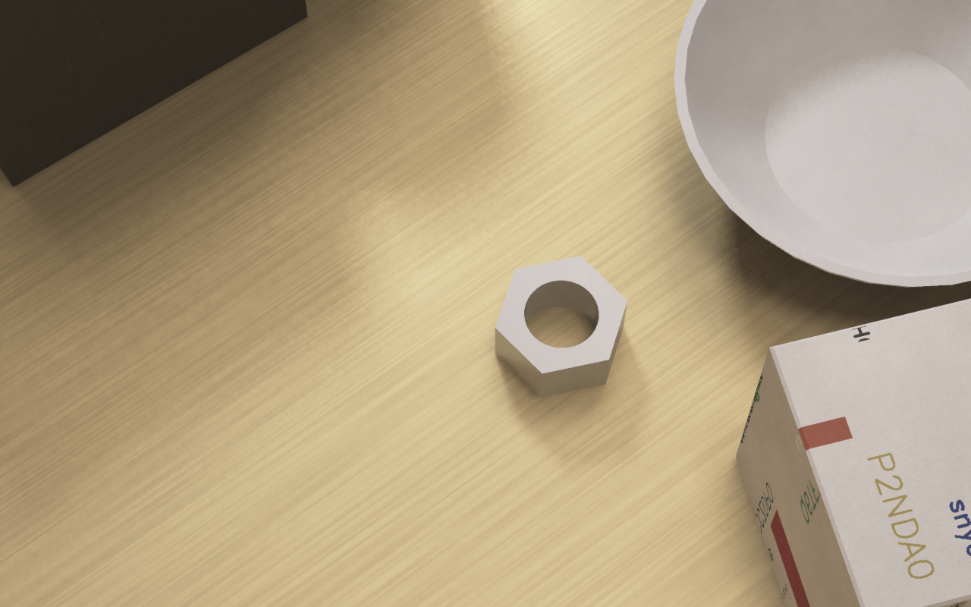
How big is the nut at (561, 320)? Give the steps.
True span ≈ 4.0 cm
Edges: (538, 394), (581, 256)
Apparent span = √((581 - 538)² + (394 - 256)²) = 145 px
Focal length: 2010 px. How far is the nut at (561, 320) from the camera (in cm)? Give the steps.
Depth = focal length · true span / apparent span = 2010 · 4.0 / 145 = 55.4 cm
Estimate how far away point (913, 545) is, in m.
0.458
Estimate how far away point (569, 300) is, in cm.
56.1
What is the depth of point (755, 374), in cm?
55.7
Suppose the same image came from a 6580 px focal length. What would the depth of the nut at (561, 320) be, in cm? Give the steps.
Depth = focal length · true span / apparent span = 6580 · 4.0 / 145 = 181.5 cm
